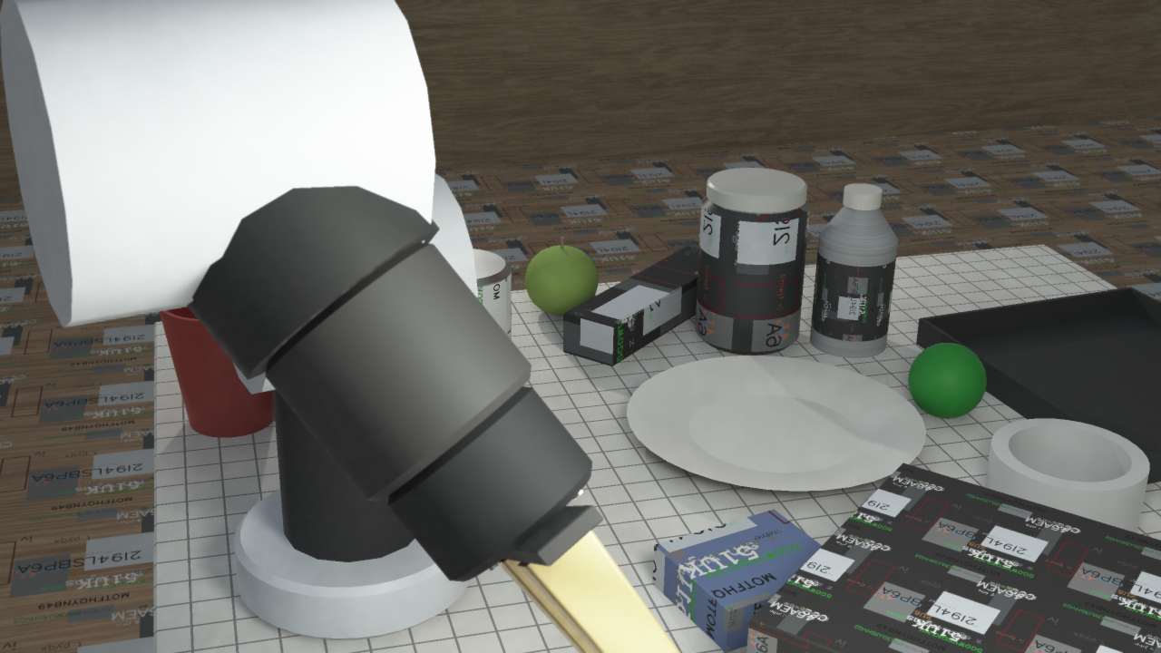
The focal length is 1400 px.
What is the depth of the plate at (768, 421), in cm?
99.7
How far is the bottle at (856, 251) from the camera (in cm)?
114.3
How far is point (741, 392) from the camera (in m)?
1.07
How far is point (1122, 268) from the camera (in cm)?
375.3
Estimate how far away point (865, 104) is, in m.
4.85
